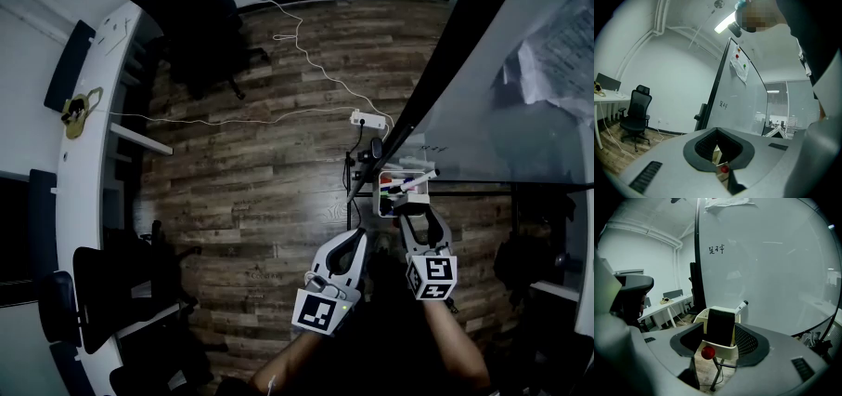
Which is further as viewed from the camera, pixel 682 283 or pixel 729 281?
pixel 682 283

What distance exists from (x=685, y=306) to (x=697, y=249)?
2.751m

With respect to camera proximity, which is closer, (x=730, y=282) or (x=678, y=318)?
(x=730, y=282)

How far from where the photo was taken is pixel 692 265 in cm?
17.6

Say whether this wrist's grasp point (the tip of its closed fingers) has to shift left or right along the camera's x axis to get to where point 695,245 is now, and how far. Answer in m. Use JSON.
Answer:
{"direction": "left", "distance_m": 0.068}

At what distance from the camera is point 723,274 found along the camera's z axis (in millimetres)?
160

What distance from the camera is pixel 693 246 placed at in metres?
1.780

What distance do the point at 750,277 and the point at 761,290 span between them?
49mm

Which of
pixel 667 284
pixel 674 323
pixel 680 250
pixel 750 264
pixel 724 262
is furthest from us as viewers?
pixel 680 250

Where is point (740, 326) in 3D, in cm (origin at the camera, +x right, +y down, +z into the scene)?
(3.2, 4.4, 7.3)

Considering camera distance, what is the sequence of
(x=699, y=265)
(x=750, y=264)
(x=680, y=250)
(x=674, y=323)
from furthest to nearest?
(x=680, y=250) → (x=674, y=323) → (x=699, y=265) → (x=750, y=264)

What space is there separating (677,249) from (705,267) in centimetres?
305.4

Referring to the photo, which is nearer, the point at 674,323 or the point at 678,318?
the point at 674,323

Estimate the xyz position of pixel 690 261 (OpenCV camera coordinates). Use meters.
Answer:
(-1.055, -1.342, 1.945)

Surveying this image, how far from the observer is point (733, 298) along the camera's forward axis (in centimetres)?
16.7

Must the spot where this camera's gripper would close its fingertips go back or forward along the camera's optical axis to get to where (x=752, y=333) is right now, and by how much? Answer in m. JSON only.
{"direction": "back", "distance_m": 0.053}

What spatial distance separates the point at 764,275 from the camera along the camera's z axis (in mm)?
124

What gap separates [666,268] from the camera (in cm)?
159.7

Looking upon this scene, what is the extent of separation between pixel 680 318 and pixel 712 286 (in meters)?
2.567

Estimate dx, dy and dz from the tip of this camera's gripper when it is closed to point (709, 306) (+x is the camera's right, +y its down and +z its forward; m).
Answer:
(-0.020, -0.017, 0.095)

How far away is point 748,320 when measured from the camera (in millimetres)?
166

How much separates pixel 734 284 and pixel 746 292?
0.039 m

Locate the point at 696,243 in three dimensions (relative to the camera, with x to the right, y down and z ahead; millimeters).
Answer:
(-73, -183, 158)

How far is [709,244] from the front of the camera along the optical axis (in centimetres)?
14.7

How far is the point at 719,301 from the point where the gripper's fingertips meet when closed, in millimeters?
87

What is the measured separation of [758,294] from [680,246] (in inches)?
119.06

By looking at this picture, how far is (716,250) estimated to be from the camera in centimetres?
14.7
